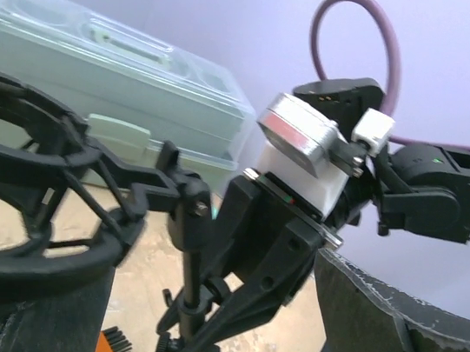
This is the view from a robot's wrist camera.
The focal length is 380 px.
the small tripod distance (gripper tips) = 3 cm.
